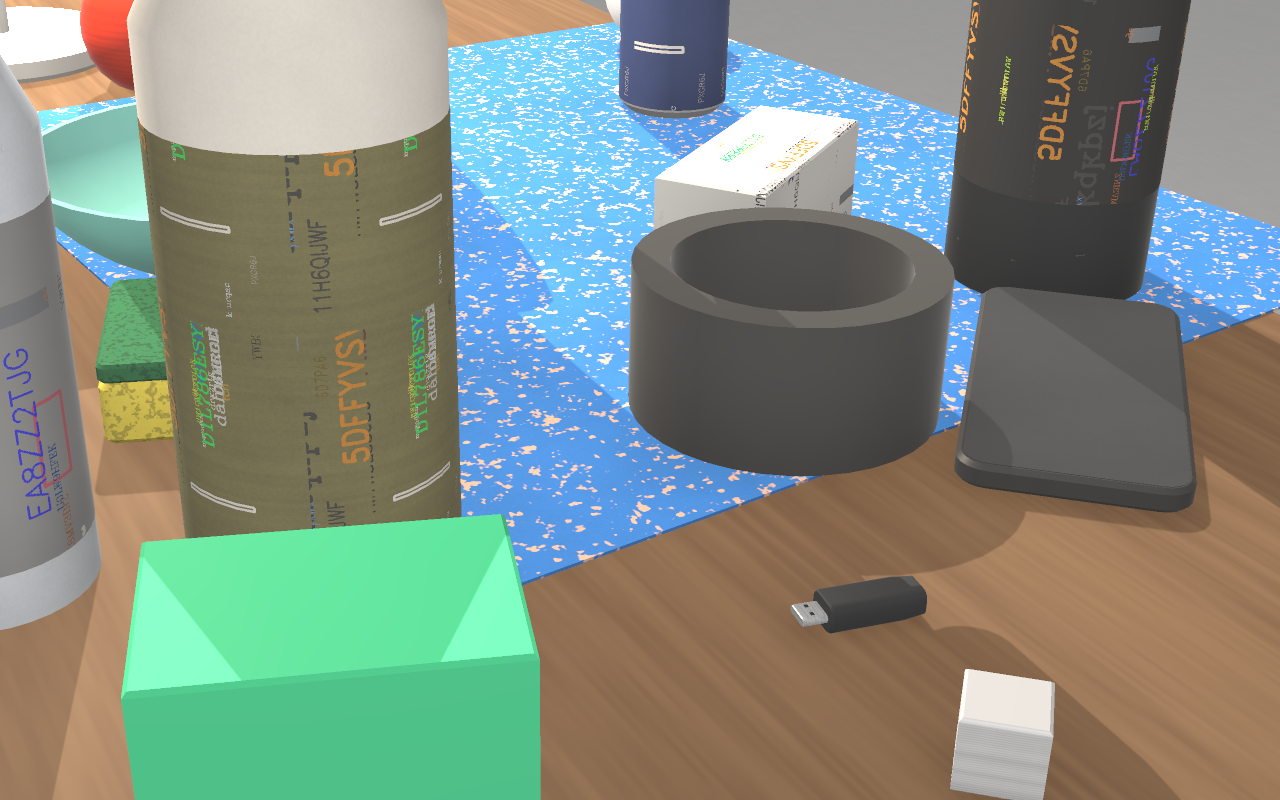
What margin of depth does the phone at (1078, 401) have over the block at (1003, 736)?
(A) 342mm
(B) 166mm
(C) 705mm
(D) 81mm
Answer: (B) 166mm
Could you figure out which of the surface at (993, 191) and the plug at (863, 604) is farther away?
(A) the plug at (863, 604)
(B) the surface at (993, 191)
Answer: (B) the surface at (993, 191)
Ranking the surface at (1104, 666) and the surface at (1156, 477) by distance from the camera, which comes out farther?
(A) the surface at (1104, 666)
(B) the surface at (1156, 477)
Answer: (B) the surface at (1156, 477)
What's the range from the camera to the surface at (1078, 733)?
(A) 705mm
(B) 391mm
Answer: (B) 391mm
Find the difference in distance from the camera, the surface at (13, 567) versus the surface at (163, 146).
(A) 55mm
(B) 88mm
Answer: (A) 55mm
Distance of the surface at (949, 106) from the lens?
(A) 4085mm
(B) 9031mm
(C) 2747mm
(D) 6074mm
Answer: (A) 4085mm
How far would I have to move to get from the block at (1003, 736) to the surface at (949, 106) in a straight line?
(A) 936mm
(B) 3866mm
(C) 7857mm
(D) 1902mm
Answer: (B) 3866mm
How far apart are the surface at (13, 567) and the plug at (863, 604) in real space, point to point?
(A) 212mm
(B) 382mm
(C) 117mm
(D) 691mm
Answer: (A) 212mm
